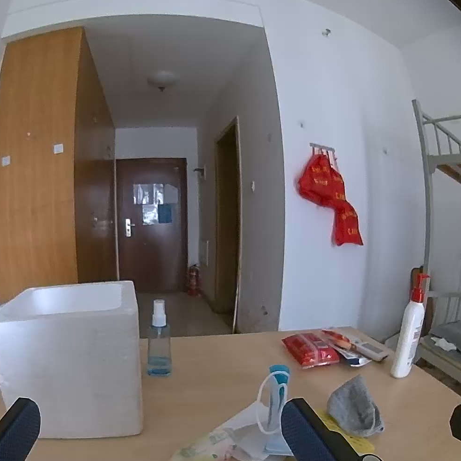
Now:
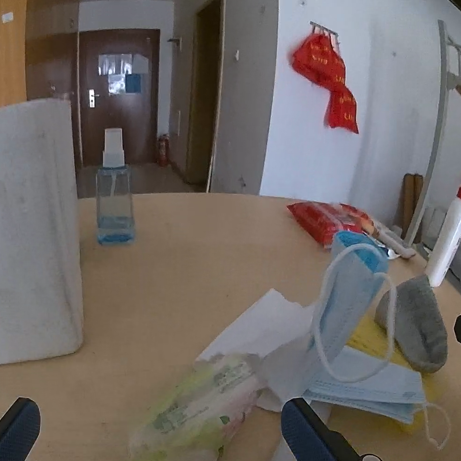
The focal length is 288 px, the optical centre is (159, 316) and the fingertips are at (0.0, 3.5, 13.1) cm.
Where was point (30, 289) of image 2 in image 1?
[120, 396]
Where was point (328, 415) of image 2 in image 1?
out of view
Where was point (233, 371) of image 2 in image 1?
[219, 435]
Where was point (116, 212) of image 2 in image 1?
[159, 353]
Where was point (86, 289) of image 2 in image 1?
[142, 402]
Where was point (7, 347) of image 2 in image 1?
[99, 427]
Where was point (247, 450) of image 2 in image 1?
out of view
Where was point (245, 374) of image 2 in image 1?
[225, 436]
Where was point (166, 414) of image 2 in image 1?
[186, 449]
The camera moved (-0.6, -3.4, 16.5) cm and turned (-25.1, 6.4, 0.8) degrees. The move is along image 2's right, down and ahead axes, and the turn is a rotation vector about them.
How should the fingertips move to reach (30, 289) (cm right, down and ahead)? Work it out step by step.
In image 1: (120, 396)
Lens distortion: too large to triangulate
Depth ≈ 14.7 cm
Right of the camera ≈ -7.1 cm
Down from the camera ≈ -1.5 cm
Offset = (right, down, depth) - fingertips = (-7.1, -1.5, 14.7) - (0.0, 3.5, 13.1) = (-7.1, -5.0, 1.6) cm
Between the fingers? no
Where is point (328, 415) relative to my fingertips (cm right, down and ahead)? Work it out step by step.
In image 1: out of view, so can't triangulate
Depth ≈ 15.0 cm
Right of the camera ≈ 10.6 cm
Down from the camera ≈ 6.2 cm
Offset = (right, down, depth) - fingertips = (10.6, 6.2, 15.0) - (0.0, 3.5, 13.1) = (10.6, 2.7, 1.9) cm
Between the fingers? no
